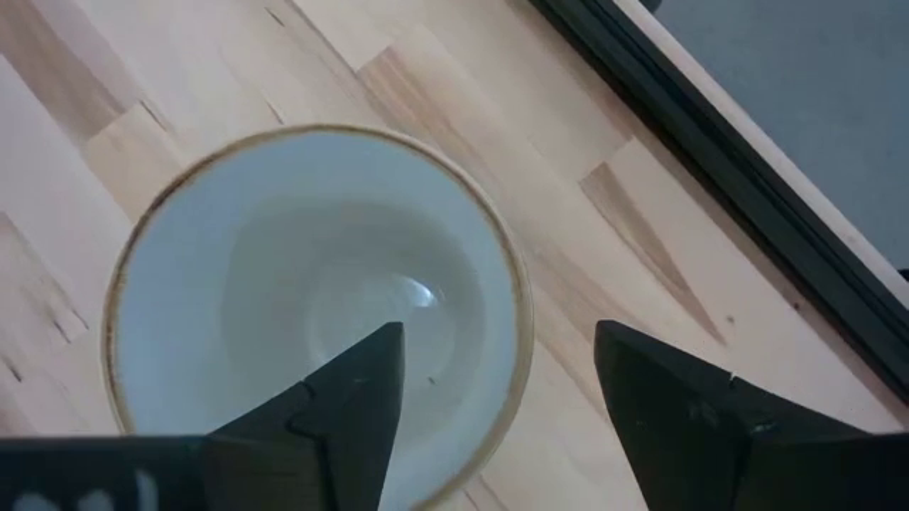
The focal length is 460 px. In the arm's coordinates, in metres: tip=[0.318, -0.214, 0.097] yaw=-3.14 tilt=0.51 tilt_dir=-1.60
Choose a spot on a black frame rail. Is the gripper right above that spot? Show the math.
Black frame rail: pixel (810, 253)
Spot straight below the gripper: (500, 335)
Error right in the image ≈ 0.159 m
Error up in the image ≈ 0.038 m
Image right, in the arm's axes = (cos(yaw), sin(yaw)) = (cos(-3.14), sin(-3.14)) = (-1.000, -0.002)
Image up, in the arm's axes = (-sin(yaw), cos(yaw)) = (0.002, -1.000)
Move = error right * image right + error up * image up = 0.159 * (-1.000, -0.002) + 0.038 * (0.002, -1.000) = (-0.159, -0.038) m
Goal = tip + move = (0.318, -0.214) + (-0.159, -0.038) = (0.159, -0.252) m
Length of the move = sqrt((-0.159)^2 + (-0.038)^2) = 0.163 m
Lined up (within 0.02 m)? 0.163 >= 0.02, so no
